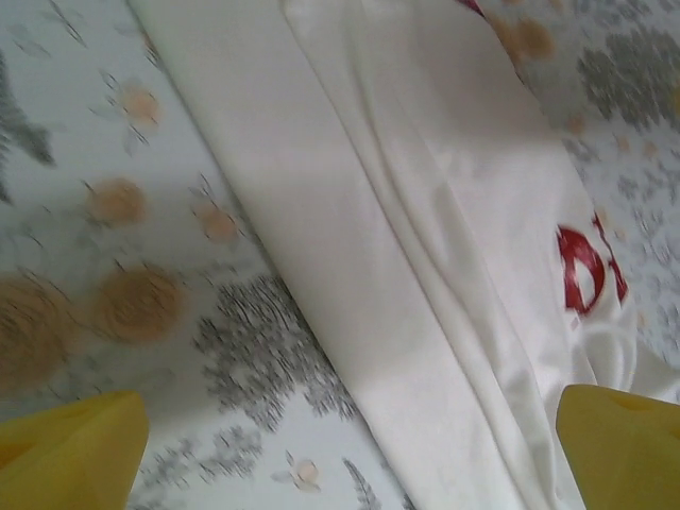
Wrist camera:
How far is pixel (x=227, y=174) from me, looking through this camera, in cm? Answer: It's 17.5 centimeters away.
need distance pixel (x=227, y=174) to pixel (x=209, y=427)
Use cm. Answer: Somewhere around 10.0 centimeters.
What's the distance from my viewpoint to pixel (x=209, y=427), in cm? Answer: I'd estimate 14.9 centimeters.
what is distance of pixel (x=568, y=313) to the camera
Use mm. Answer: Its depth is about 229 millimeters.
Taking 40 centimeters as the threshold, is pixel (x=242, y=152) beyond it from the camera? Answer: no
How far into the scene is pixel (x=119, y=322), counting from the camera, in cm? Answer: Roughly 14.7 centimeters from the viewpoint.
